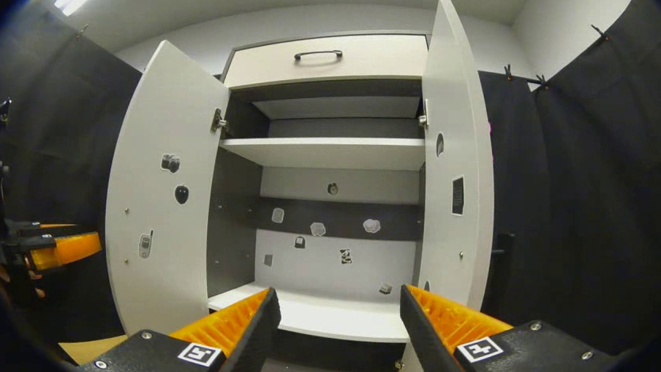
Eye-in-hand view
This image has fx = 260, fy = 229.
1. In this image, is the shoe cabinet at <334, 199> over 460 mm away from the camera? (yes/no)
yes
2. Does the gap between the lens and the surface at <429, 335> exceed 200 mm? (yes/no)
no
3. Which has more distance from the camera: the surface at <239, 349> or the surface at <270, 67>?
the surface at <270, 67>
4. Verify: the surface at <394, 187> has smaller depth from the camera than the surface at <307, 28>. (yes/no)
yes
